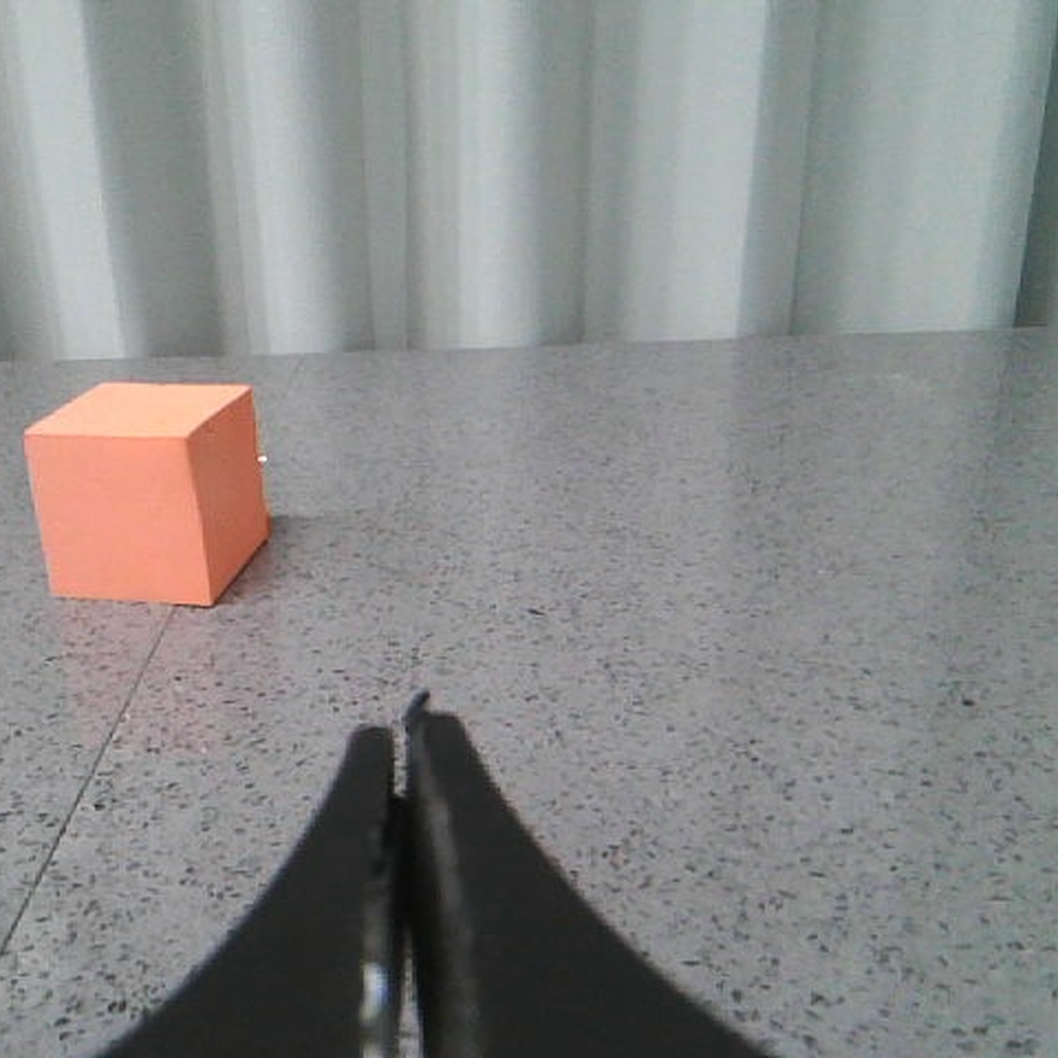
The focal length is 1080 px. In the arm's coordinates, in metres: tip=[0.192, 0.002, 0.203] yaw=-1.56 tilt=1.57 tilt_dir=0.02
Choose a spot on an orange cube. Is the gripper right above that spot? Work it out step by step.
Orange cube: pixel (146, 474)
Spot straight below the gripper: below the picture
Offset right in the picture: about -0.088 m
Offset up in the picture: about 0.243 m
Picture right, in the arm's axes = (cos(yaw), sin(yaw)) = (cos(-1.56), sin(-1.56)) = (0.011, -1.000)
Picture up, in the arm's axes = (-sin(yaw), cos(yaw)) = (1.000, 0.011)
Move = offset right * picture right + offset up * picture up = -0.088 * (0.011, -1.000) + 0.243 * (1.000, 0.011) = (0.242, 0.091) m
Goal = tip + move = (0.192, 0.002) + (0.242, 0.091) = (0.434, 0.093) m
Distance to move = sqrt(0.242^2 + 0.091^2) = 0.259 m
Lined up (within 0.02 m)? 0.259 >= 0.02, so no
